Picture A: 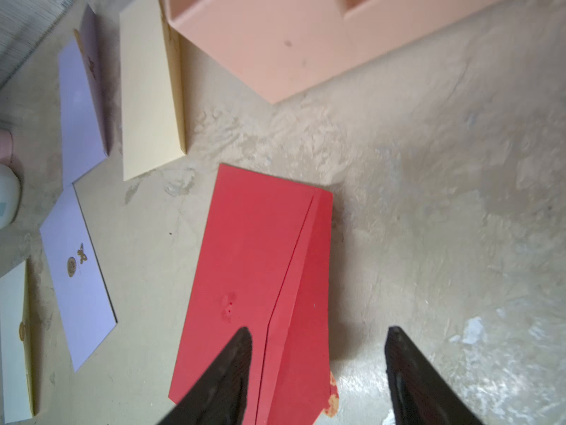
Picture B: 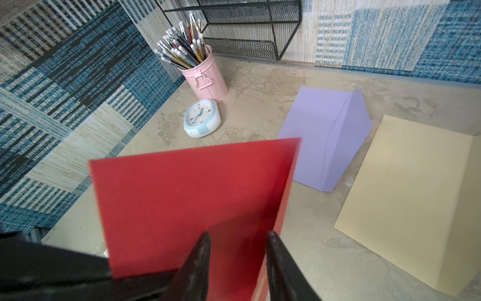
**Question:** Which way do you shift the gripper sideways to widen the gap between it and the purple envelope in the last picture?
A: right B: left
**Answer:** B

